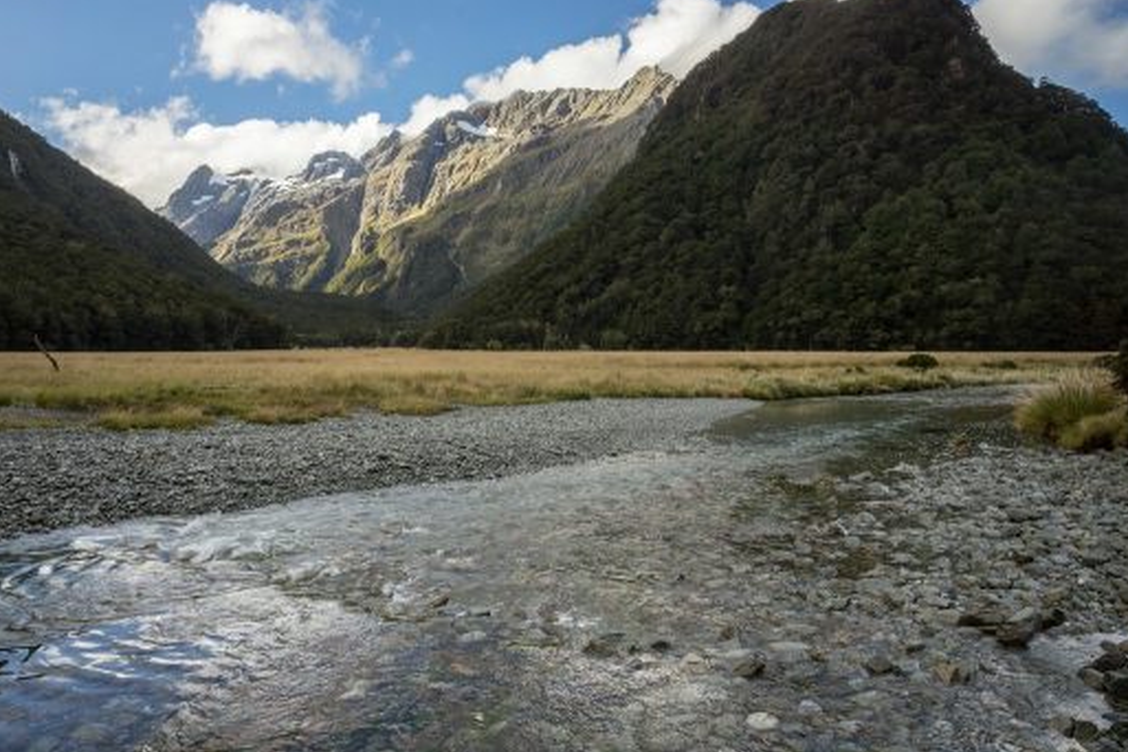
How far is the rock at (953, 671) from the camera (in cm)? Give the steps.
Edges: (931, 671), (975, 671)
Physical span ≈ 36.0 cm
Apparent span = 975 − 931 = 44 px
Focal length ≈ 740 px
Distance = focal length × physical span / apparent span = 740 × 36.0 / 44 = 605.5 cm
